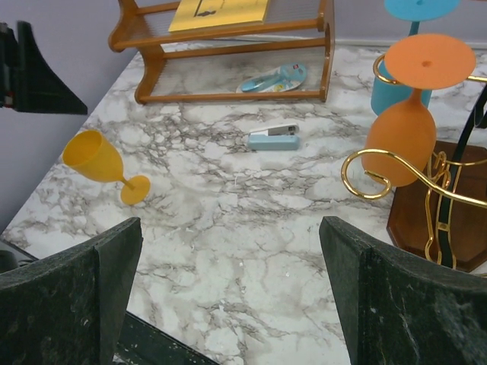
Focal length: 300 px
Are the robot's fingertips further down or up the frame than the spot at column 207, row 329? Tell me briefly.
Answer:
The robot's fingertips are further up in the frame.
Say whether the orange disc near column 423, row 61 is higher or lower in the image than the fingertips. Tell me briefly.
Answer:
In the image, the orange disc near column 423, row 61 appears higher than the fingertips.
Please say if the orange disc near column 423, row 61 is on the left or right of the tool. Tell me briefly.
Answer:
Easy: right.
